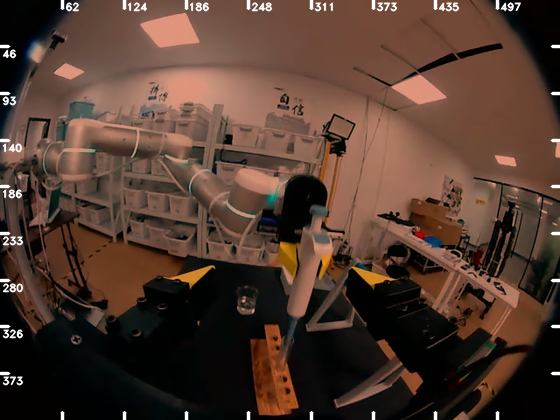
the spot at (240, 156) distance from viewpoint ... 216 cm
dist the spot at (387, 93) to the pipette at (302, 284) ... 291 cm
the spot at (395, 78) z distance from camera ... 157 cm
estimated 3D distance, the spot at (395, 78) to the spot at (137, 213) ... 385 cm
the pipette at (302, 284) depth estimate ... 19 cm
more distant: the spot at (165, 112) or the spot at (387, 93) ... The spot at (387, 93)
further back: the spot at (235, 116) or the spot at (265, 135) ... The spot at (235, 116)
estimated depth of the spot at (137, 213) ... 201 cm
